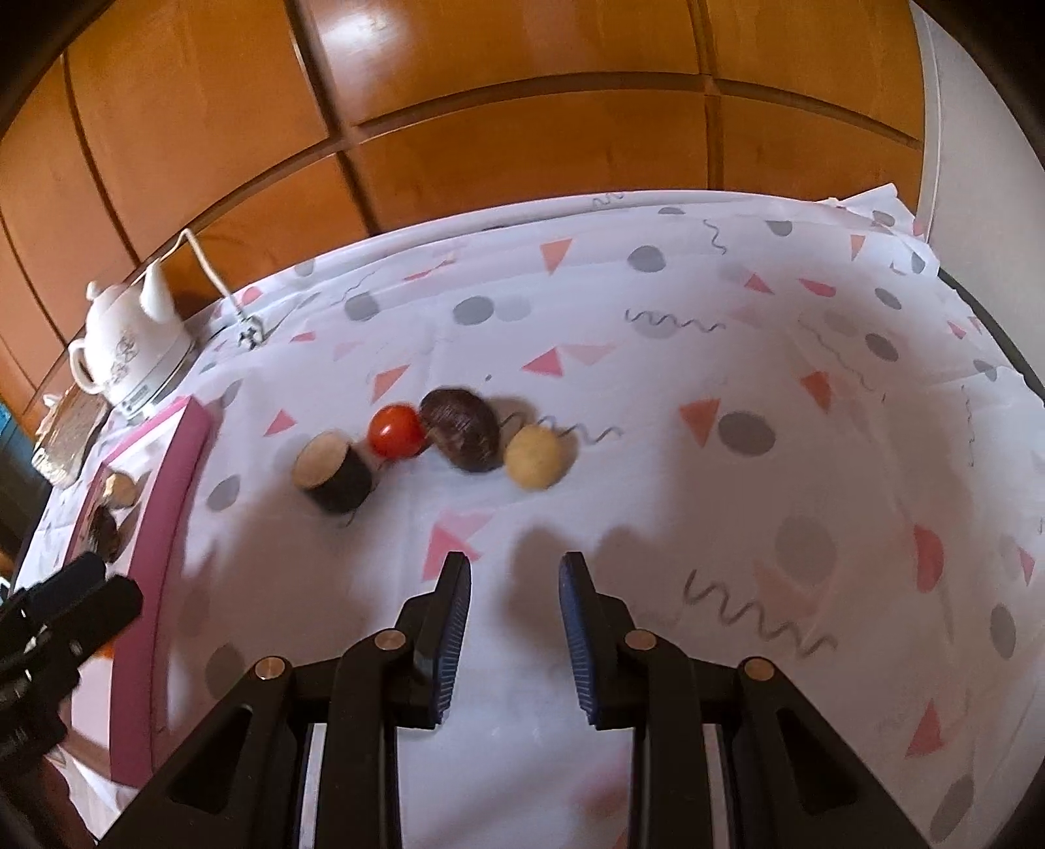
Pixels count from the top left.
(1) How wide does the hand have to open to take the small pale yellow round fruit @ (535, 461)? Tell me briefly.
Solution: About 26 millimetres.
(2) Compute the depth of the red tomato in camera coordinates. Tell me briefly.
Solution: Approximately 191 millimetres.
